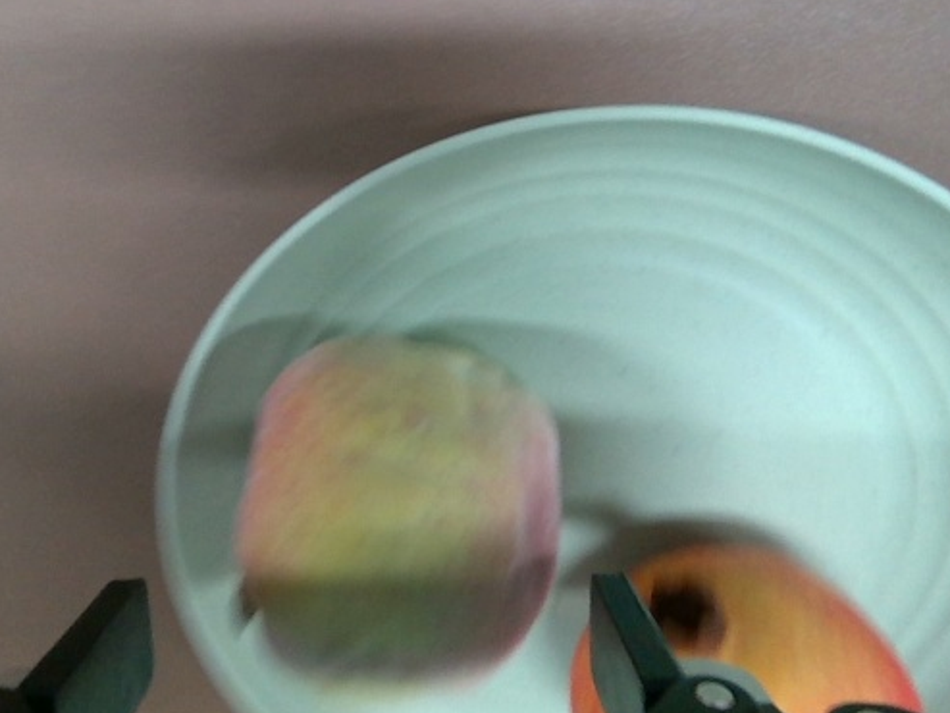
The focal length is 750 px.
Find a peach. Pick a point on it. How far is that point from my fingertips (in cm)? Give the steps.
Where the fingertips would meet: pixel (371, 592), depth ~ 16.4 cm
Peach: pixel (401, 505), depth ~ 14.7 cm
Ahead = object depth - fingertip depth = 14.7 - 16.4 = -1.7 cm
Right of the fingertips ~ 0.7 cm
Down from the fingertips ~ -2.3 cm
Total distance = sqrt(ahead**2 + right**2 + down**2) = sqrt((-1.7)**2 + 0.7**2 + (-2.3)**2) = 2.9 cm
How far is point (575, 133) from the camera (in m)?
0.164
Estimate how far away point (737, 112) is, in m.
0.169
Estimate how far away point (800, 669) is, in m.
0.160
